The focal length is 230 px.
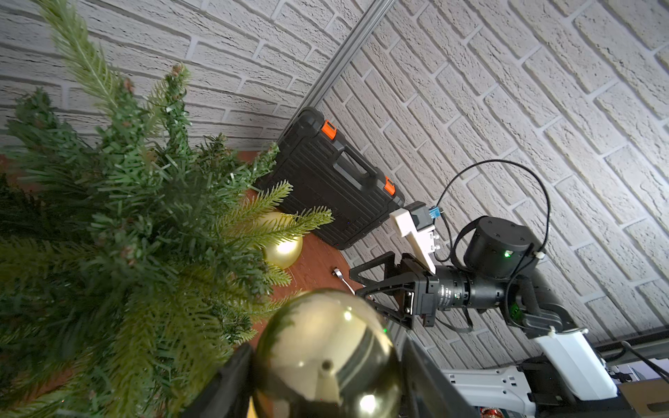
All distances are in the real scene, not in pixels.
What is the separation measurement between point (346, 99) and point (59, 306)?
0.77m

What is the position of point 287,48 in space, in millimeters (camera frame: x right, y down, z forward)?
(-104, -391, 584)

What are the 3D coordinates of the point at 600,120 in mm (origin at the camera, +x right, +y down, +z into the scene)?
(579, -191, 501)

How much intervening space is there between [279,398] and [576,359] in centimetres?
44.9

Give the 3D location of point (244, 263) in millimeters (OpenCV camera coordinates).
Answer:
(-51, 27, 140)

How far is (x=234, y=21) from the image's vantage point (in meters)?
0.46

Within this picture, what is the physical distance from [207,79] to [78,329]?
0.54 meters

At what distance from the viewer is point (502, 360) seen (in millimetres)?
698

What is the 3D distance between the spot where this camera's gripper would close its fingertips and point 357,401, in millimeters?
23

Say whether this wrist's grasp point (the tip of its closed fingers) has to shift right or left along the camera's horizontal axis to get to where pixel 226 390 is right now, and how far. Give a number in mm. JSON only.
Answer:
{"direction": "left", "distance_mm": 30}

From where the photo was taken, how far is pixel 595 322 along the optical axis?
1.903 feet

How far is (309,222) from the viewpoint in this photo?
0.20m

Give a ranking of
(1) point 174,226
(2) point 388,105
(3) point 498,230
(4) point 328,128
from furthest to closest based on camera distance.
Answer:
(2) point 388,105 → (4) point 328,128 → (3) point 498,230 → (1) point 174,226

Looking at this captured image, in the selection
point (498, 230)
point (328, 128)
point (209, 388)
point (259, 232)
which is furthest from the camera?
point (328, 128)

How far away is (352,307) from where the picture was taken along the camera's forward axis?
88mm

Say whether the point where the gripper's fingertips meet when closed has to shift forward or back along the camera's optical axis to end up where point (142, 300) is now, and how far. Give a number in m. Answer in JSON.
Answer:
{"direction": "forward", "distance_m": 0.036}

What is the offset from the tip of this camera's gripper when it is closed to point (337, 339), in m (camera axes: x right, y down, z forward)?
(0.002, -0.011, -0.016)

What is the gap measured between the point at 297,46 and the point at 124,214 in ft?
2.04

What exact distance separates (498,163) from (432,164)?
0.16 m

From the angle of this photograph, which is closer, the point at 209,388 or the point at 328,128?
the point at 209,388

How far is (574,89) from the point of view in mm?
508

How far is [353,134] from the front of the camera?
2.520 ft

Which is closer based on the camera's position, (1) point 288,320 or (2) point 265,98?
(1) point 288,320

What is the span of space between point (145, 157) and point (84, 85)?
2.29 inches

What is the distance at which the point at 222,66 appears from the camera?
0.52m

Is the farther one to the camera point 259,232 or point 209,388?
point 259,232

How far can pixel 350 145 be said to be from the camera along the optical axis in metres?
0.59
